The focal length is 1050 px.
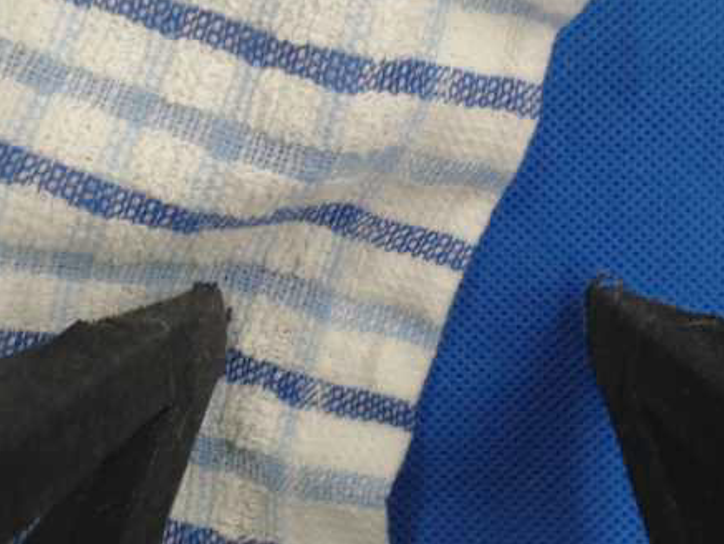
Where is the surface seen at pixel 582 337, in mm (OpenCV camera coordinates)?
(37, 11, 177)

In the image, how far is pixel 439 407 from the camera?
179 millimetres

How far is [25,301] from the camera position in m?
0.16

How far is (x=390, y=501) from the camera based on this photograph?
0.18 metres

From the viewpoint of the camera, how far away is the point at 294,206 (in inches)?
6.27

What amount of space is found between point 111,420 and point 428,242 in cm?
6.1

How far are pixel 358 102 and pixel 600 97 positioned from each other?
0.05 meters

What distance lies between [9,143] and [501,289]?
0.08 m

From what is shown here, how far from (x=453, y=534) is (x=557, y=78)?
0.08 meters

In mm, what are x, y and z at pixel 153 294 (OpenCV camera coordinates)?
(-32, 3, 163)

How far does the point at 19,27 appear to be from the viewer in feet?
0.52

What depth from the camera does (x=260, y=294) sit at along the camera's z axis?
0.543 ft

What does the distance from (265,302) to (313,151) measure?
26 mm

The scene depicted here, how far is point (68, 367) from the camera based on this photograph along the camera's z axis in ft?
0.40

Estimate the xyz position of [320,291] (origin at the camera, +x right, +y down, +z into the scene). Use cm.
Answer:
(-0.6, 0.3, 16.6)

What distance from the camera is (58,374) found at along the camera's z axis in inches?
4.66

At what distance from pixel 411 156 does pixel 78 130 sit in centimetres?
4.9

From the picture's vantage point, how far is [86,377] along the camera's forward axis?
117 mm
